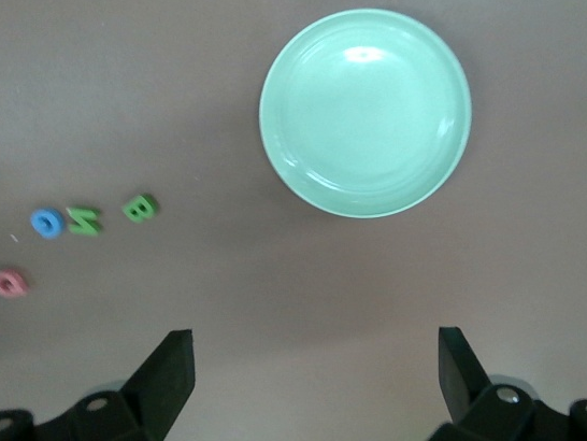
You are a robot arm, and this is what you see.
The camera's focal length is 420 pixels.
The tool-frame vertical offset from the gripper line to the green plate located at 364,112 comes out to 10.2 centimeters up.
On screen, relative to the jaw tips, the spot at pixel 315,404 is lower.
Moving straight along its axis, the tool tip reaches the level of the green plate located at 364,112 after 26.2 centimeters.
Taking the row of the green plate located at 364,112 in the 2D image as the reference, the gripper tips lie below it.
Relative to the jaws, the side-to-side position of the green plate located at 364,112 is 3.5 centimeters right.
